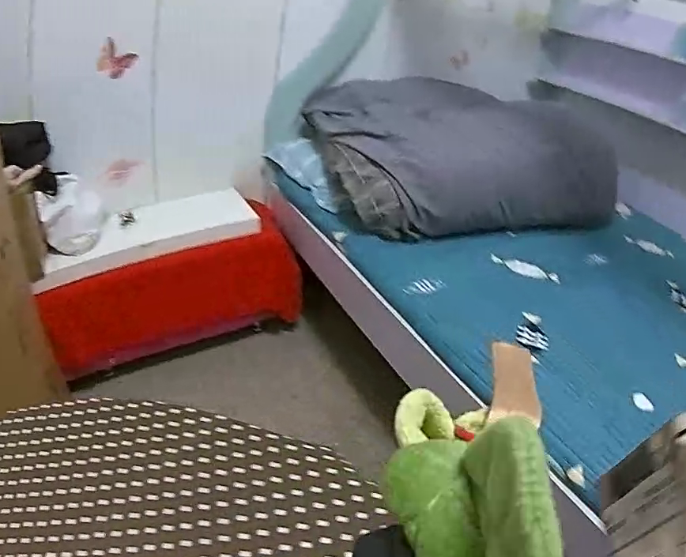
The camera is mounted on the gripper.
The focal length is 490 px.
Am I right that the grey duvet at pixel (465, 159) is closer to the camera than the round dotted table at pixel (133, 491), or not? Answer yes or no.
No
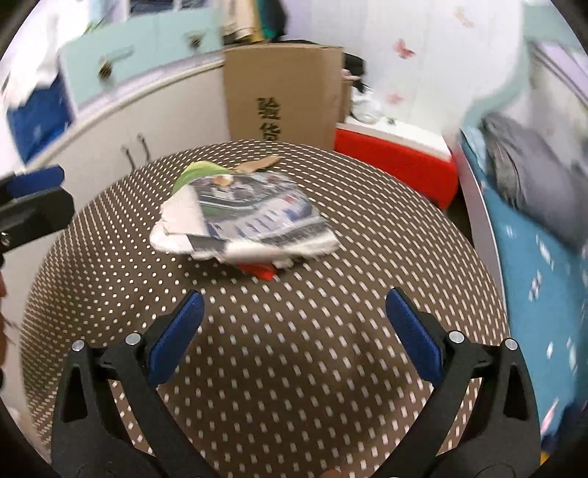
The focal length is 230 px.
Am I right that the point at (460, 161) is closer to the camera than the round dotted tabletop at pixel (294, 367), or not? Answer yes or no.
No
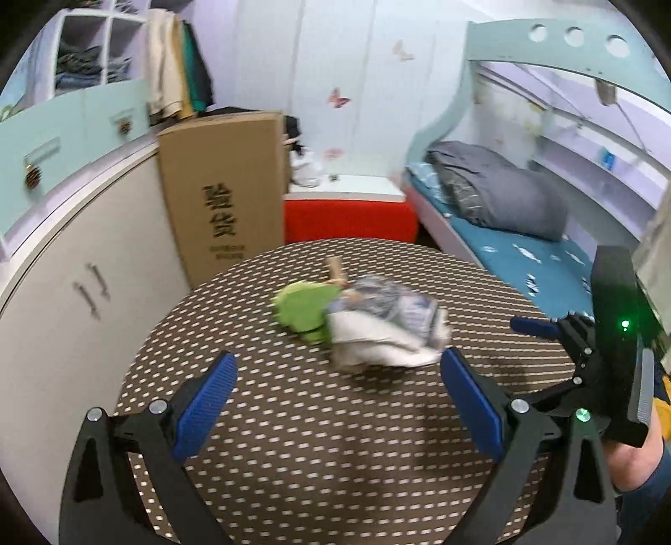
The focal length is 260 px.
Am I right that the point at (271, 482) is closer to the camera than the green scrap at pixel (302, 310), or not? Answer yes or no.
Yes
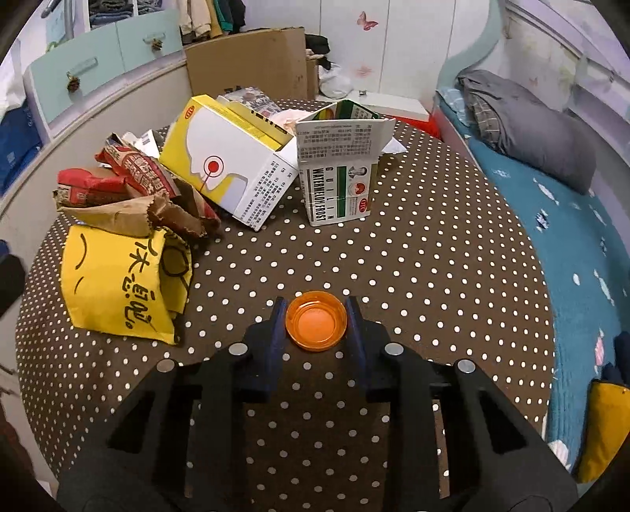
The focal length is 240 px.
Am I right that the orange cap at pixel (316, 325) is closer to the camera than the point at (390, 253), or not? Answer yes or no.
Yes
